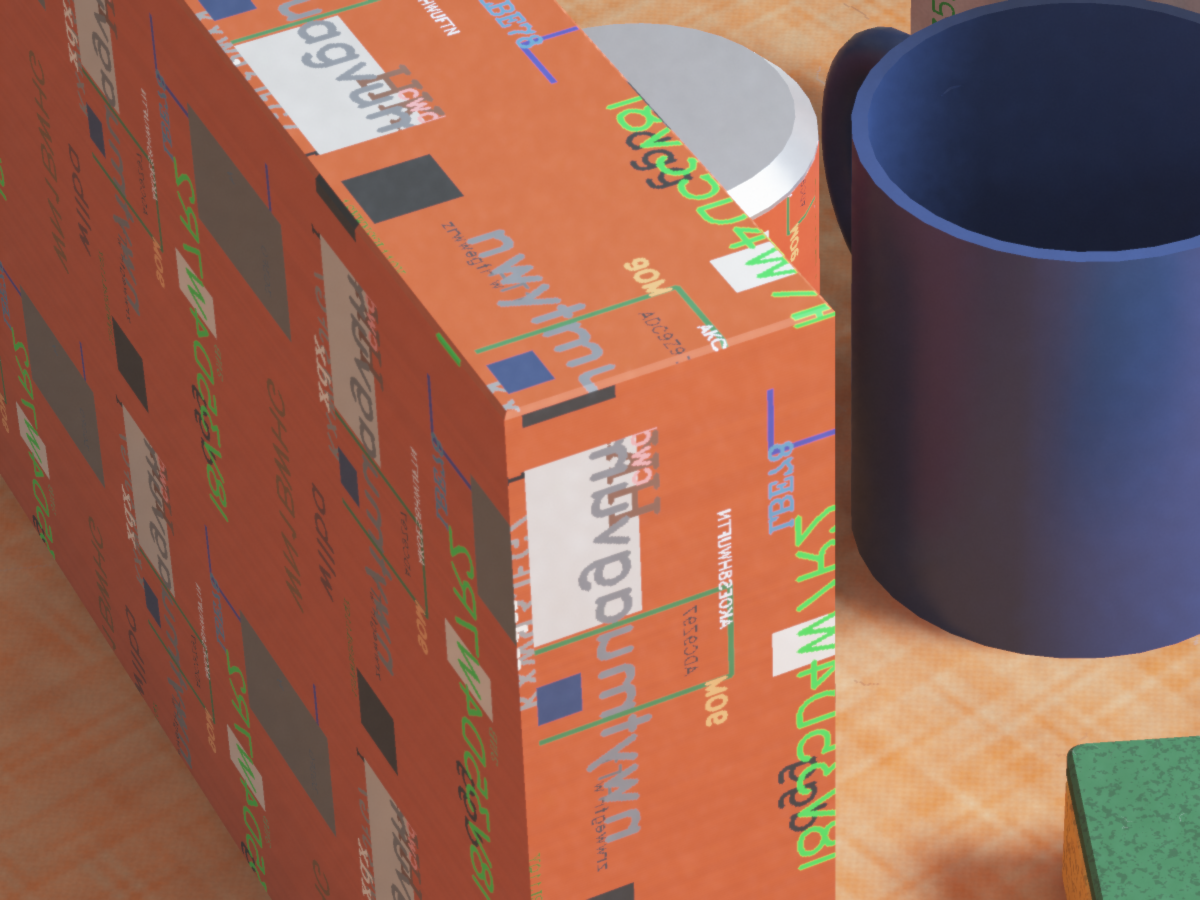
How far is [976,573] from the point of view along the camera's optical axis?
910mm

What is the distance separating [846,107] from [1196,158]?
0.235ft

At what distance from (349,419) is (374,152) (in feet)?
0.144

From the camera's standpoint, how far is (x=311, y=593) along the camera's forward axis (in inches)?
30.83

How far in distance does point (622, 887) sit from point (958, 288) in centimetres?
18.0

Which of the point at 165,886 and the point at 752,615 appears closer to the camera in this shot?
the point at 752,615

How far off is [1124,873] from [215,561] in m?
0.166

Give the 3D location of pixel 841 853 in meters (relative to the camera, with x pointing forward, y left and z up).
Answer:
(0.877, -0.044, -0.074)

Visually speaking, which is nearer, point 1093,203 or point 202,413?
point 202,413

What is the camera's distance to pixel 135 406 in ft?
2.793

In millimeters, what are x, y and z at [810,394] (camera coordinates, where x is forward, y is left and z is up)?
(689, -30, 8)

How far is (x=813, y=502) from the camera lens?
27.65 inches

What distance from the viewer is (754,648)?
714 mm

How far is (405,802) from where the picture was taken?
770 millimetres

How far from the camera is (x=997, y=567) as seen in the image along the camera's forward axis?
2.974 ft

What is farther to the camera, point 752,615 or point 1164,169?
point 1164,169

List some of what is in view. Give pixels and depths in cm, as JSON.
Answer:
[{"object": "mug", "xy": [1020, 350], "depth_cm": 87.2}]

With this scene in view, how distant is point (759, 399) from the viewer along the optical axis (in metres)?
0.685
